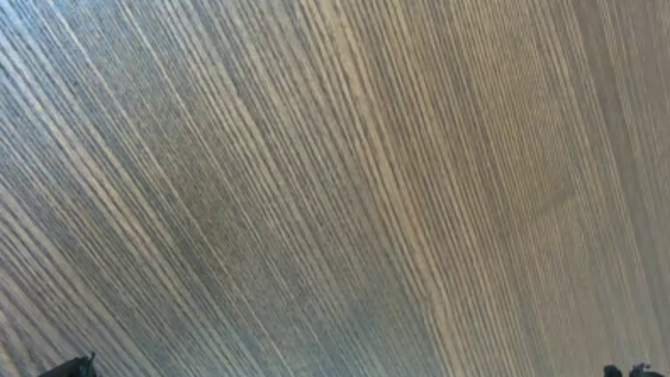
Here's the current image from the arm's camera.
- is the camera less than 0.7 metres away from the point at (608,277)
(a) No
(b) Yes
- (b) Yes
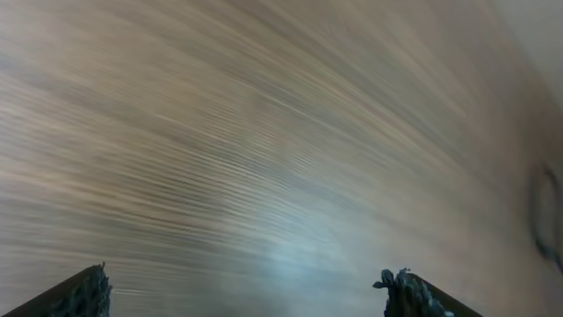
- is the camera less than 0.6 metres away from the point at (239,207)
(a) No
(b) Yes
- (b) Yes
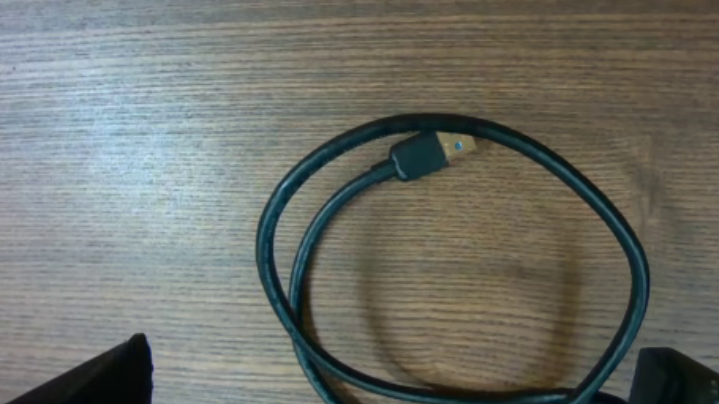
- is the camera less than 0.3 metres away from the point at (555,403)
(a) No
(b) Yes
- (b) Yes
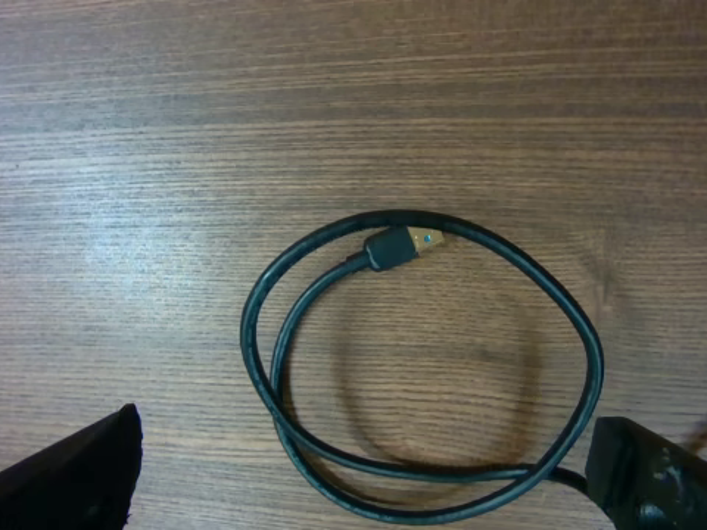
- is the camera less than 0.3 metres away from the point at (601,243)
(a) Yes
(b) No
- (a) Yes
